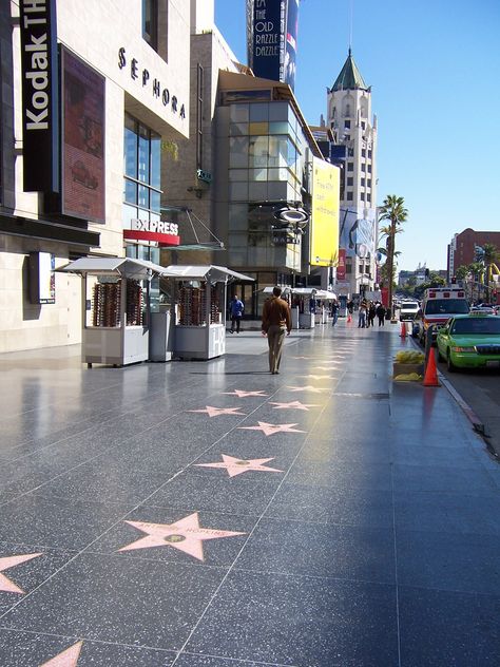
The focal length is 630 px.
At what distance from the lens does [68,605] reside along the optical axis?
11.8 feet

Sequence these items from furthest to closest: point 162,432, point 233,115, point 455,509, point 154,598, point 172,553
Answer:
point 233,115 > point 162,432 > point 455,509 > point 172,553 > point 154,598

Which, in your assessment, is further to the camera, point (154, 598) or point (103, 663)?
point (154, 598)

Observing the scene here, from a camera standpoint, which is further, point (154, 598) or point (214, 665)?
point (154, 598)

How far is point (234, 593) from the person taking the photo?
12.4ft

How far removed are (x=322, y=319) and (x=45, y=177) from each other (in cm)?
3318

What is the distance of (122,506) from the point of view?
534 centimetres

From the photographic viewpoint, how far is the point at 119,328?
49.2 feet

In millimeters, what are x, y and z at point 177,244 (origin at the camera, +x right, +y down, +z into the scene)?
(-3520, -4343, 30750)

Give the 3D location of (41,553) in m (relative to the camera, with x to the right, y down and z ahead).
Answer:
(-1.43, 1.51, 4.34)

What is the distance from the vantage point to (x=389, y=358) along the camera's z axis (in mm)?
19703

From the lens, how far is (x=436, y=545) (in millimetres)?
4594

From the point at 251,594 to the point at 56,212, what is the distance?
1752 centimetres

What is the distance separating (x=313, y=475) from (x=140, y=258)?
2356 centimetres

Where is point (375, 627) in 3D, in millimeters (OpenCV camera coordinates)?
(678, 1594, 3424)

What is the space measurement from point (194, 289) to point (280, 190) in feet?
95.4

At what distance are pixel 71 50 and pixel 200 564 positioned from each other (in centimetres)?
1982

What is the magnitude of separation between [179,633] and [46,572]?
1.17 m

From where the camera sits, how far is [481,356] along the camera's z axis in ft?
51.6

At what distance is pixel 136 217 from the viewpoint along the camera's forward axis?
2816 centimetres

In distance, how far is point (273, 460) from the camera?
6930 millimetres

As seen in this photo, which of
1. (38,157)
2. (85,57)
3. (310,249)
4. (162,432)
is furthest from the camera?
(310,249)
